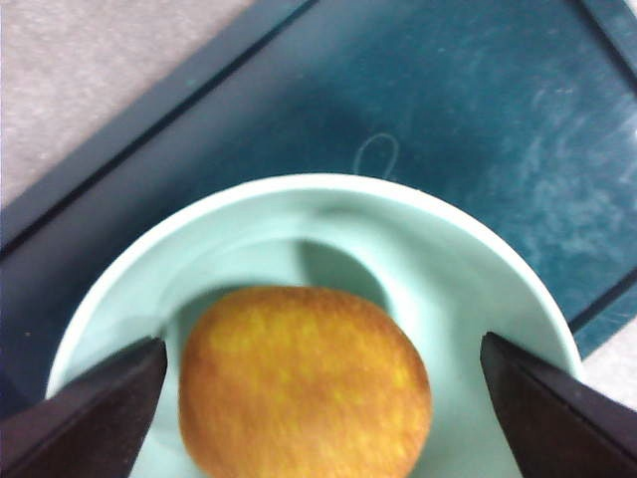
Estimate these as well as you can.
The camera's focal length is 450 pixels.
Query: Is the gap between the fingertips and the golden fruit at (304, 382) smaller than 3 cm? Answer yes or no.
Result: Yes
